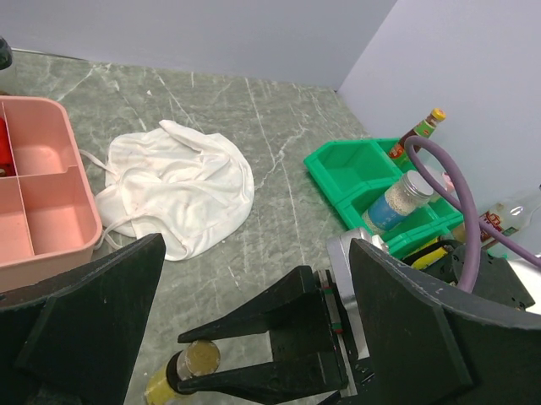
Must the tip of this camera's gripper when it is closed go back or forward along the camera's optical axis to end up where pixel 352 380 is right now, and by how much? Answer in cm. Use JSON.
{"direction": "forward", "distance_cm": 4.4}

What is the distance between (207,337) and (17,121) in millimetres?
392

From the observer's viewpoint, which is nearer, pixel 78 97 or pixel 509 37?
pixel 78 97

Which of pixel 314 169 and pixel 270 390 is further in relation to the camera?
pixel 314 169

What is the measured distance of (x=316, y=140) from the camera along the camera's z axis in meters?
0.810

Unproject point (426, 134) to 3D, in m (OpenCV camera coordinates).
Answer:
(0.361, -0.162, 0.757)

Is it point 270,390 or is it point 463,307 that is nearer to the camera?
point 463,307

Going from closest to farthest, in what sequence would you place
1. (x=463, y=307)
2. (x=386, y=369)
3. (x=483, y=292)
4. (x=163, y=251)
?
(x=463, y=307) < (x=386, y=369) < (x=163, y=251) < (x=483, y=292)

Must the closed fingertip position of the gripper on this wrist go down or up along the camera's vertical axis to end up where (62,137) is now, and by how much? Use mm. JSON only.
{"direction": "up", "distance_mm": 109}

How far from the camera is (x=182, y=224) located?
0.481 metres

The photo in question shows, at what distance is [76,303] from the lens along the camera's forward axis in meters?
0.083

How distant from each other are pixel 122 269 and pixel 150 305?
0.032 meters

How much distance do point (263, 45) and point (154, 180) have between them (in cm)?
50.2

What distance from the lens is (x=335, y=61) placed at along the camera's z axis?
3.147ft

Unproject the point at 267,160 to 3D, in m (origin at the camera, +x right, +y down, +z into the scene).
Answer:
(-0.004, -0.090, 0.679)

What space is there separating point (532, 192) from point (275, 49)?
67.4 cm

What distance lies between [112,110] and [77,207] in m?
0.236

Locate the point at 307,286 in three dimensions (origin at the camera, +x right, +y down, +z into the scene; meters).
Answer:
(0.025, 0.054, 0.217)

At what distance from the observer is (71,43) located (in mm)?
617

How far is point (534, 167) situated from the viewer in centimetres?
69.2

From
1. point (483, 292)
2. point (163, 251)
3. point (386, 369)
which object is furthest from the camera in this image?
point (483, 292)

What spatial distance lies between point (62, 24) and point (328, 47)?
63.1cm

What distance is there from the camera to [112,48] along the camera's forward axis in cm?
65.5

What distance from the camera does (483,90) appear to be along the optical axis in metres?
0.746

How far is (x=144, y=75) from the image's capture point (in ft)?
2.242

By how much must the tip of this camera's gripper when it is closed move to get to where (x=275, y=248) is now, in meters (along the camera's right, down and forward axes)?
(0.017, 0.054, 0.396)

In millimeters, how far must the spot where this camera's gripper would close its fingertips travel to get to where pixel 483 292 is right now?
154
